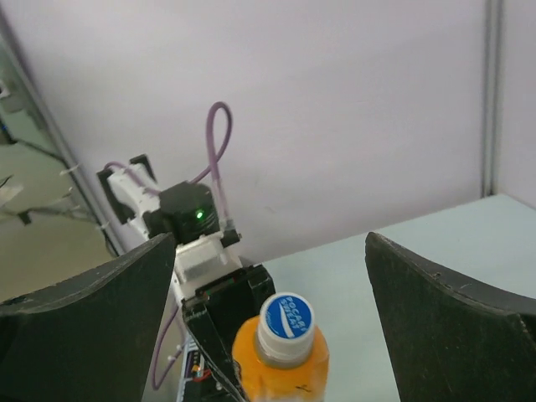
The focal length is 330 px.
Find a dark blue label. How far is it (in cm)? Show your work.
Position in the image: (287, 311)
Edge pixels: (265, 316), (311, 316)
Span in pixels = 311 - 265 = 46 px
Physical span ≈ 2.5 cm
Depth = focal length * physical span / span in pixels = 330 * 2.5 / 46 = 17.9 cm
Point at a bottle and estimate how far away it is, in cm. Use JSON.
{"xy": [280, 347], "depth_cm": 17.2}
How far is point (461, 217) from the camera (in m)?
0.830
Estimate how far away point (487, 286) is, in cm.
8.6
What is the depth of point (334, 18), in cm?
71.0
